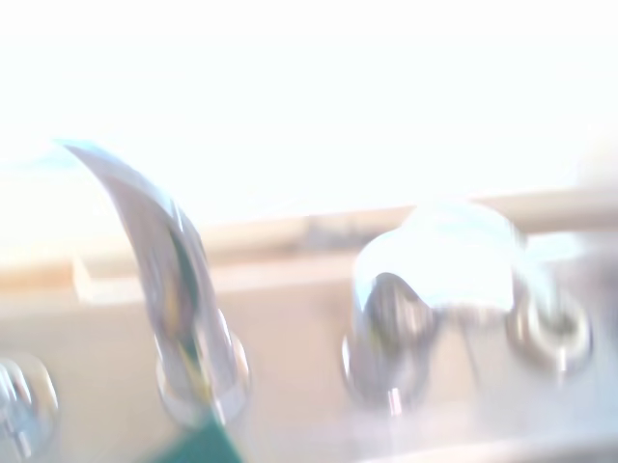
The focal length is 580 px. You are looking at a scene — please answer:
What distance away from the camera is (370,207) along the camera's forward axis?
1.702ft

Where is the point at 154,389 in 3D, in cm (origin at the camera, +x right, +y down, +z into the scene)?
(-9.3, 8.9, 33.3)

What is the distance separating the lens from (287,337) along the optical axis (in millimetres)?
342

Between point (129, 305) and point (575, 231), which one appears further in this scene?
point (575, 231)

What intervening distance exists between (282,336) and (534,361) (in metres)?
0.15

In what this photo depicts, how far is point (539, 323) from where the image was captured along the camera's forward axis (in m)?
0.34

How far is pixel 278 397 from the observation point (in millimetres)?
324

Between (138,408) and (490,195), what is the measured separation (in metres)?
0.36

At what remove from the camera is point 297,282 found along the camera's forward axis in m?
0.36

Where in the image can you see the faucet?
(170, 280)

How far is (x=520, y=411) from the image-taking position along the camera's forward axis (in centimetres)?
32.7

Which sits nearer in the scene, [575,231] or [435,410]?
[435,410]

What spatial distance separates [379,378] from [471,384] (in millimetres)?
55

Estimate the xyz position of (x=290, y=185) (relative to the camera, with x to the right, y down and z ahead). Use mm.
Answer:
(-24, -44, 517)

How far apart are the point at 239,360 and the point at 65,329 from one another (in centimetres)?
11.1

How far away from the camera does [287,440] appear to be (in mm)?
314

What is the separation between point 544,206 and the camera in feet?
1.77
